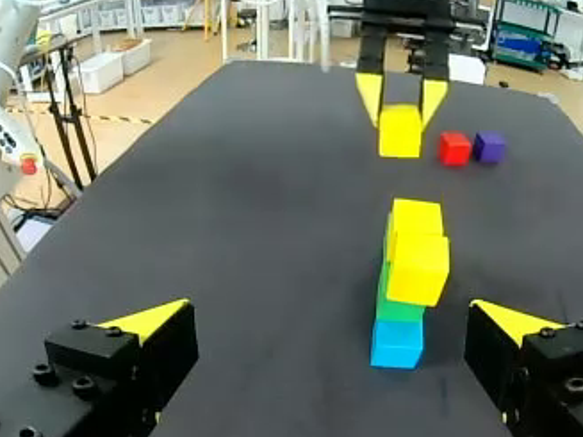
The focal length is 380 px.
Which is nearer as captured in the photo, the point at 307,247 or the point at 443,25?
the point at 443,25

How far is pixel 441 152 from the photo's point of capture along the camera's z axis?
431 mm

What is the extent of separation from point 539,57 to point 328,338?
4366 millimetres

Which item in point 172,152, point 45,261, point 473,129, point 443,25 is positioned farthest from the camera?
point 473,129

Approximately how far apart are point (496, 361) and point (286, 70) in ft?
2.23

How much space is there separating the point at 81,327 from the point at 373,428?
0.19 meters

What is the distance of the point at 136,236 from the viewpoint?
13.34 inches

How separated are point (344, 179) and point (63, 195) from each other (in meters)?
1.66

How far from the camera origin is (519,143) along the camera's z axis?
0.47m

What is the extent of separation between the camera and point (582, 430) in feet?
0.13

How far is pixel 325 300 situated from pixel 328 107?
1.149 ft

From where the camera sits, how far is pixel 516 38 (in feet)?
10.35

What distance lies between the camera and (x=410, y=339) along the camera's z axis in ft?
0.72

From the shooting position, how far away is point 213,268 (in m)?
0.31

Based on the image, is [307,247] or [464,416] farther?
[307,247]

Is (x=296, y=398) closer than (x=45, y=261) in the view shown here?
Yes

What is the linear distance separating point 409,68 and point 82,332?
3.22 m

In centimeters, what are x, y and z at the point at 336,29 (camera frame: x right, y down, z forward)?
(45.3, -208.6, 378.2)

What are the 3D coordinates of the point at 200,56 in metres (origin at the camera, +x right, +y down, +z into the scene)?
(-0.889, -1.481, 3.227)

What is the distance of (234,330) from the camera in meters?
0.26

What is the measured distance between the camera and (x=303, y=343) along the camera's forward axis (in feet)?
0.84

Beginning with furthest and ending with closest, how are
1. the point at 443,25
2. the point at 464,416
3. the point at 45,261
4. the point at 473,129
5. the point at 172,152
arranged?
the point at 473,129 > the point at 172,152 > the point at 45,261 > the point at 443,25 > the point at 464,416

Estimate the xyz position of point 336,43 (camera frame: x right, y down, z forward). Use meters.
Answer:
(0.433, -1.818, 3.616)
